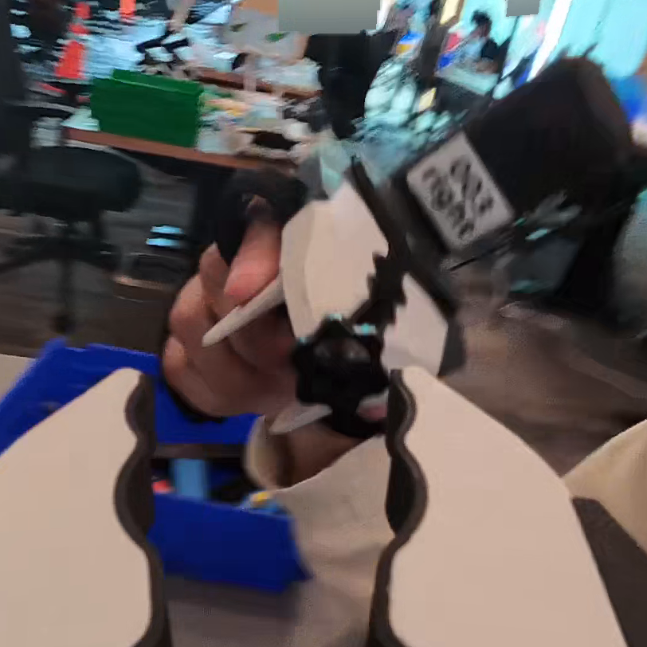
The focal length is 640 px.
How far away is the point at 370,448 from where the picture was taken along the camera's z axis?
0.33 metres

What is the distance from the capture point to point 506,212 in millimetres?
269

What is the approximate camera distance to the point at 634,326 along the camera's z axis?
3.33 meters

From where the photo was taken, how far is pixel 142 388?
115 mm

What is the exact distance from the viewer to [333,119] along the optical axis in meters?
3.67

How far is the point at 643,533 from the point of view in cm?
43.7

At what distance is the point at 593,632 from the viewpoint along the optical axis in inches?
2.74

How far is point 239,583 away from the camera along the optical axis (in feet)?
1.73

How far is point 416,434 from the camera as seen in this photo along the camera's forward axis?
0.342ft
